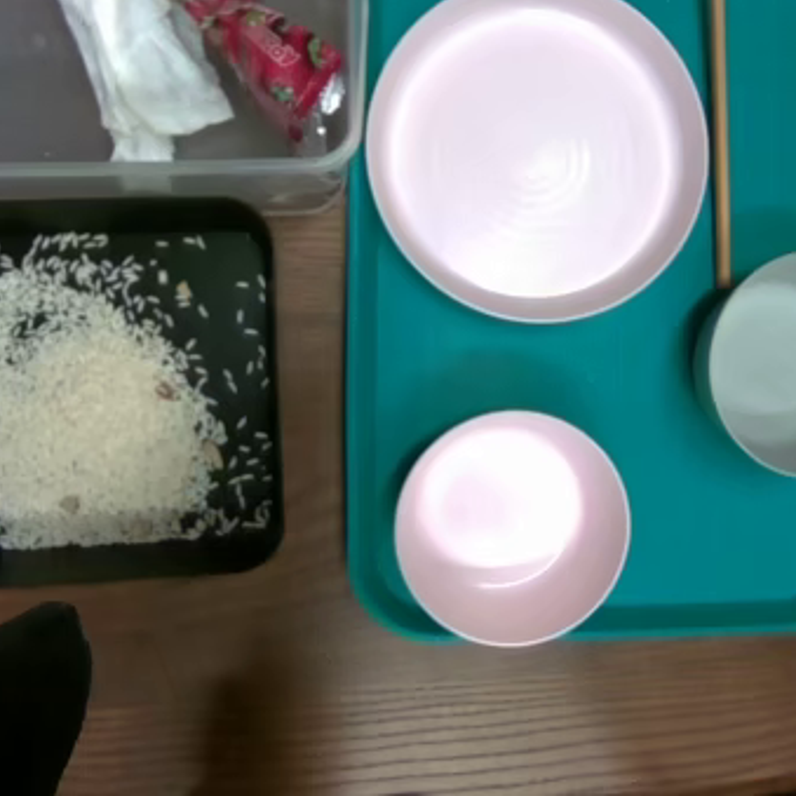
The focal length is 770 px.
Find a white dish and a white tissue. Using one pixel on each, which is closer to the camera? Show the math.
White dish: at (513, 510), depth ≈ 41.8 cm
White tissue: at (158, 92), depth ≈ 37.7 cm
Compare the depths: 37.7 < 41.8
Closer: white tissue
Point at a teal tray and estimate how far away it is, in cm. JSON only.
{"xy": [747, 562], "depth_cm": 44.8}
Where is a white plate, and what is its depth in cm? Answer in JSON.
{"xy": [538, 130], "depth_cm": 42.3}
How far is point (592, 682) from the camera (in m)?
0.441
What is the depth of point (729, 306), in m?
0.436
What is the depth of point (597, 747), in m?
0.442
